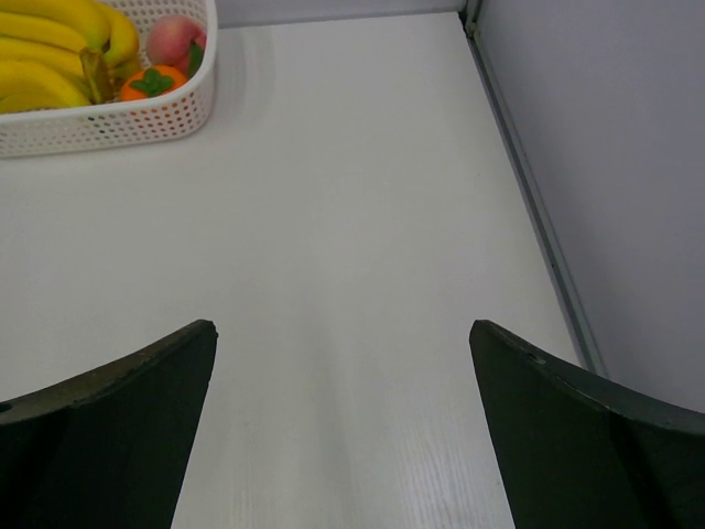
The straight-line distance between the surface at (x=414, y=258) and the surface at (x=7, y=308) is 44.0 centimeters.
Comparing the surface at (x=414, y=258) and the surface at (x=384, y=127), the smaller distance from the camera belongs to the surface at (x=414, y=258).
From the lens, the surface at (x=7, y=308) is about 45.3 centimeters away.
